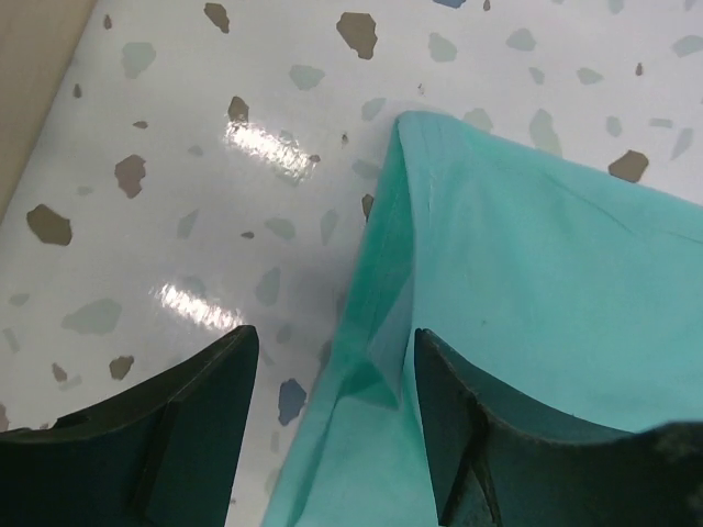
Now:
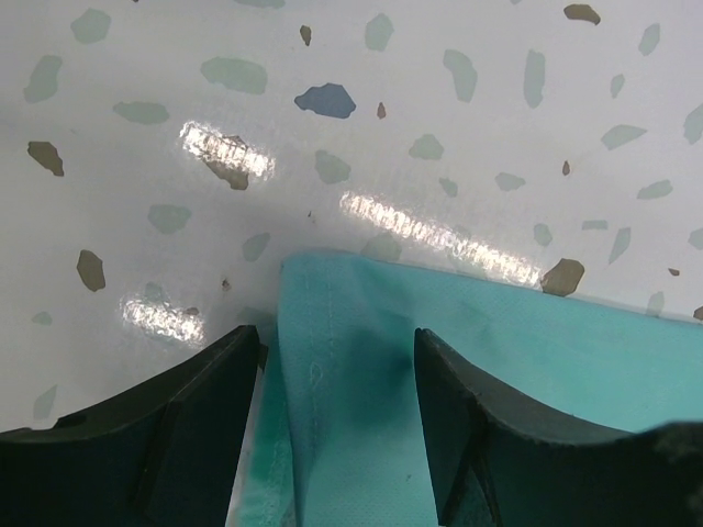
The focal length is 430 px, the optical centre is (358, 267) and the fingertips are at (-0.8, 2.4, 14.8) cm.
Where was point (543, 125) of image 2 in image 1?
[623, 29]
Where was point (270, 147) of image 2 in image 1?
[394, 25]
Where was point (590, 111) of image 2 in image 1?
[665, 20]
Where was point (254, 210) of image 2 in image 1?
[375, 77]
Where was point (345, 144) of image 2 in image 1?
[455, 30]
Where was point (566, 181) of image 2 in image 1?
[638, 81]
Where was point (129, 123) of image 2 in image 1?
out of view
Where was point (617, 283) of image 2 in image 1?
[678, 178]
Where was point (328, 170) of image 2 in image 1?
[439, 50]
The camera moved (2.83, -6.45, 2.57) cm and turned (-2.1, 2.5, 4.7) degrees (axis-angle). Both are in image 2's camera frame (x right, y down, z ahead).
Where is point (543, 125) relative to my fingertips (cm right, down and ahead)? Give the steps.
In image 1: (623, 29)
Lens distortion: small
Corrected for the turn = (623, 29) rotated by (2.1, -2.5, -4.7) degrees = (582, -6)
Shift in y = -6 - 125 = -131 px
Pixels from centre = -6 - 267 = -273 px
Depth = (focal length * move down - pixels from centre * move ahead) / shift = (430 * (-6.45) - (-273) * 2.57) / (-131) = (-2773.5 - (-701.61)) / (-131) = -2071.89 / (-131) = 15.8 cm
Right of the camera = (x - centre x) * depth / focal length = (543 - 358) * 15.8 / 430 = 6.8 cm
Down from the camera = (y - centre y) * depth / focal length = (125 - 267) * 15.8 / 430 = -5.2 cm
From the fingertips = (right, down, depth) - fingertips = (6.8, -5.2, 15.8) - (-0.8, 2.4, 14.8) = (7.6, -7.6, 1.0) cm
Is that point where the fingertips would close? no
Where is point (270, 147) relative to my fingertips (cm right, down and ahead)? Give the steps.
In image 1: (394, 25)
Lens distortion: small
Corrected for the turn = (394, 25) rotated by (2.1, -2.5, -4.7) degrees = (355, 3)
Shift in y = 3 - 147 = -144 px
Pixels from centre = 3 - 267 = -264 px
Depth = (focal length * move down - pixels from centre * move ahead) / shift = (430 * (-6.45) - (-264) * 2.57) / (-144) = (-2773.5 - (-678.48)) / (-144) = -2095.02 / (-144) = 14.5 cm
Right of the camera = (x - centre x) * depth / focal length = (270 - 358) * 14.5 / 430 = -3.0 cm
Down from the camera = (y - centre y) * depth / focal length = (147 - 267) * 14.5 / 430 = -4.0 cm
From the fingertips = (right, down, depth) - fingertips = (-3.0, -4.0, 14.5) - (-0.8, 2.4, 14.8) = (-2.2, -6.4, -0.3) cm
Is that point where the fingertips would close? no
